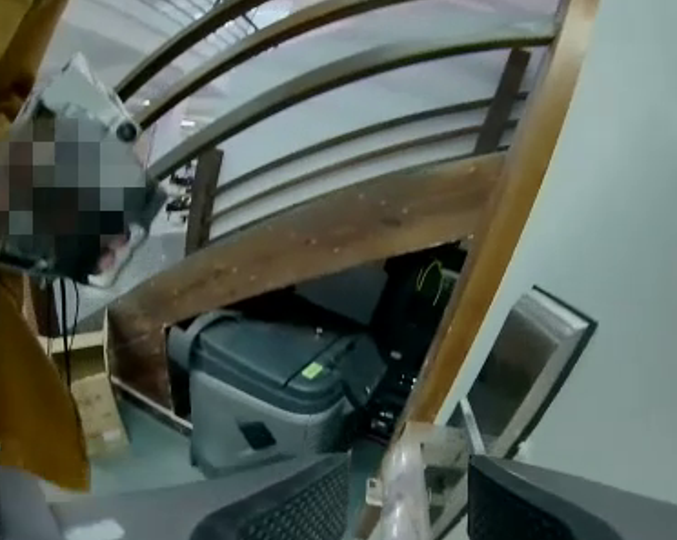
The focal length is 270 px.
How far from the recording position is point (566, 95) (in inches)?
15.99

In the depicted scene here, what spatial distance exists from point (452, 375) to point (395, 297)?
626 millimetres

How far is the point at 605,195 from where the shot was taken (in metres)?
0.112

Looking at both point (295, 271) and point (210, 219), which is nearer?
point (295, 271)

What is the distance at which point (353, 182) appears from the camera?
81.21 inches

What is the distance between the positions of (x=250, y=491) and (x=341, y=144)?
2.233m

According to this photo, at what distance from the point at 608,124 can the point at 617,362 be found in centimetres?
16.4

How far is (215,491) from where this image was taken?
0.203 feet

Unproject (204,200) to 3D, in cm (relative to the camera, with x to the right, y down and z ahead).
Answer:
(-108.0, -57.1, 225.0)

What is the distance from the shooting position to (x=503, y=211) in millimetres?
486

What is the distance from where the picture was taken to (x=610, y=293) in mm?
88

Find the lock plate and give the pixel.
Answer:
(528, 359)

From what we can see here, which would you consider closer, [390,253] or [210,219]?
[390,253]

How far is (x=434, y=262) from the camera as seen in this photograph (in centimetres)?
110.2

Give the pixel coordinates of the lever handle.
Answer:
(412, 533)

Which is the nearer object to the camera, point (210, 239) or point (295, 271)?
point (295, 271)

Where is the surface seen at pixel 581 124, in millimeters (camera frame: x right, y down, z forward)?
(182, -131, 161)

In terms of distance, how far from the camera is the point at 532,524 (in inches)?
1.63

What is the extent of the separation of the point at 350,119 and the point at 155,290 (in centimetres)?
173.7
